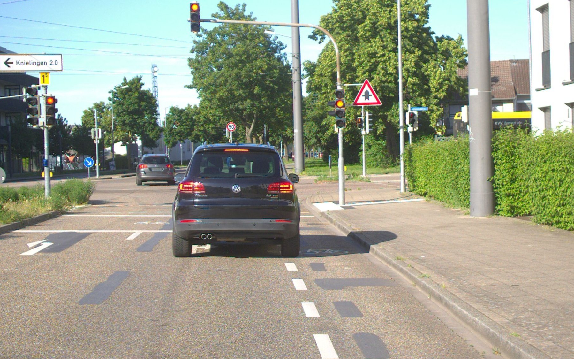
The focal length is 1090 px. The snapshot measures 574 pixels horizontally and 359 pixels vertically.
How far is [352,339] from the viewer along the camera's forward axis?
9115 millimetres

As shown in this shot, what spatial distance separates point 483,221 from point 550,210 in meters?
2.48

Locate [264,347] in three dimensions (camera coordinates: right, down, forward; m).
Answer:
(-0.18, 1.31, 8.56)

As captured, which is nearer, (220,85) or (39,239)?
(39,239)

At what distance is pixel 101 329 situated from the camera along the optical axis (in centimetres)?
953

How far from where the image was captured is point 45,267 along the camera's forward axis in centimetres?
1441

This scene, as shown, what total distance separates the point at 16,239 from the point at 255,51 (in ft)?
195

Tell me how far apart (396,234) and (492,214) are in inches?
148

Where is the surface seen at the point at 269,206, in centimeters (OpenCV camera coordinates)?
(-24, 37, 1510)

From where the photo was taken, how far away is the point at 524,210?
21.8m

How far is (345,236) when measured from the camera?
2054 centimetres

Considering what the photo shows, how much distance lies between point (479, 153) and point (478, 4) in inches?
149

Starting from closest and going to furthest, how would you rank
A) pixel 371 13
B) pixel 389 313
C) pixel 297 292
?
1. pixel 389 313
2. pixel 297 292
3. pixel 371 13

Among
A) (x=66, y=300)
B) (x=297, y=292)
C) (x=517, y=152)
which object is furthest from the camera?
(x=517, y=152)

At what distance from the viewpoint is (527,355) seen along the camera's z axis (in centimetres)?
777

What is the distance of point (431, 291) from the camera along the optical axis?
1179cm

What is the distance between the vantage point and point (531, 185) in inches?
857

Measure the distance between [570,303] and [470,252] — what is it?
208 inches

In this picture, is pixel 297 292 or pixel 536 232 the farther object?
pixel 536 232

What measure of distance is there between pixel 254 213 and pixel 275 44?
63175 mm

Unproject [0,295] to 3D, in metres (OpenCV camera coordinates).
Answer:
(-3.05, 1.22, 11.65)

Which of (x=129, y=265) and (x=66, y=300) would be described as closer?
(x=66, y=300)

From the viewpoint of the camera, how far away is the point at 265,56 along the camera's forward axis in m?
79.6
